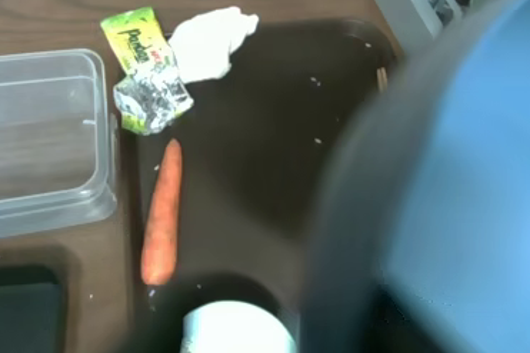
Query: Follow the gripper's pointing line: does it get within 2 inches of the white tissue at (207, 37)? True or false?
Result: False
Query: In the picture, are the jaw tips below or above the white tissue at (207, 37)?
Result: Below
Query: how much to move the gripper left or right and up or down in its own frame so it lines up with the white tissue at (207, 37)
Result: Left: 7.4 centimeters, down: 5.7 centimeters
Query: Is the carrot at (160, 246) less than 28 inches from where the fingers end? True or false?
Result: True
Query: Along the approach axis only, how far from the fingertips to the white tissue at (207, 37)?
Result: Around 41.8 centimeters
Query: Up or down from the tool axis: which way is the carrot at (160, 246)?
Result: Down
